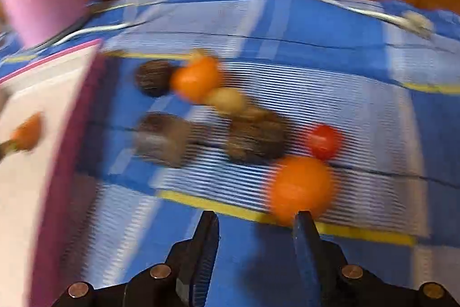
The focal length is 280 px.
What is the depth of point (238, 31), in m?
0.311
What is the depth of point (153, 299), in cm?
6.4
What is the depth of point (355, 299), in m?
0.065
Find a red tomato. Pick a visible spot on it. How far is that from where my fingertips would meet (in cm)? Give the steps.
Where the fingertips would meet: at (257, 221), depth ≈ 12.9 cm
Red tomato: at (325, 140), depth ≈ 17.3 cm
Ahead = object depth - fingertip depth = 17.3 - 12.9 = 4.4 cm
Right of the fingertips ≈ 4.3 cm
Down from the fingertips ≈ -3.9 cm
Distance = √(ahead² + right² + down²) = √(4.4² + 4.3² + (-3.9)²) = 7.3 cm
